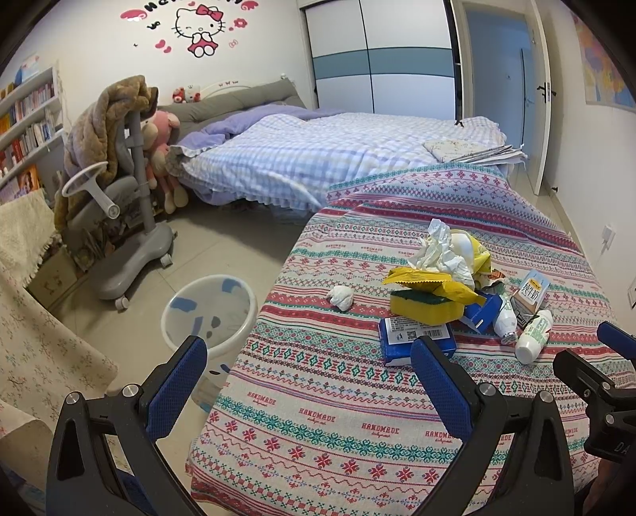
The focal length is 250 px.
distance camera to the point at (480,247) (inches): 10
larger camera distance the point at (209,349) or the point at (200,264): point at (200,264)
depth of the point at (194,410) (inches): 21
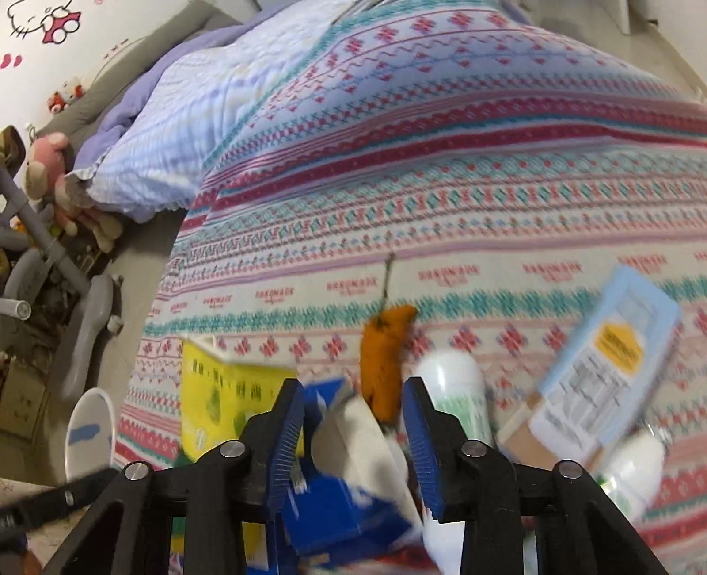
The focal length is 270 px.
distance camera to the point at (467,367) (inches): 6
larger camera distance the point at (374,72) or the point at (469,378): point at (374,72)
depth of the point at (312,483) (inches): 5
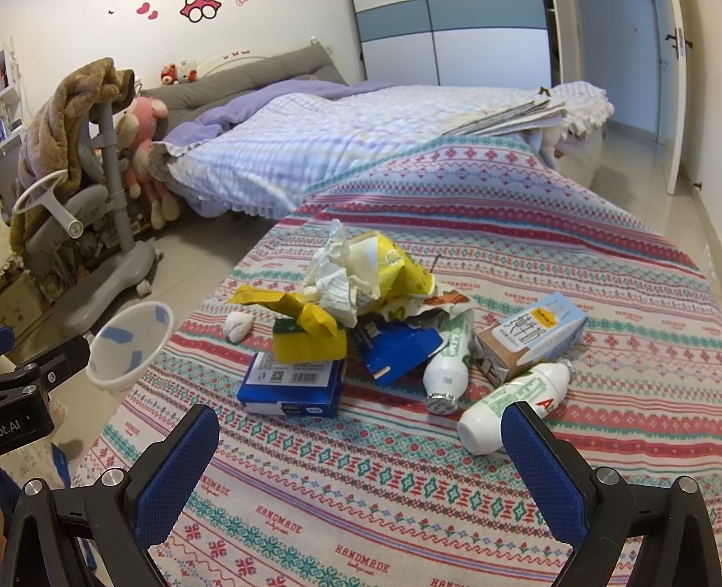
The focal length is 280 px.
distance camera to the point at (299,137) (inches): 26
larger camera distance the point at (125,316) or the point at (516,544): point at (125,316)
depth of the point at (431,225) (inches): 17
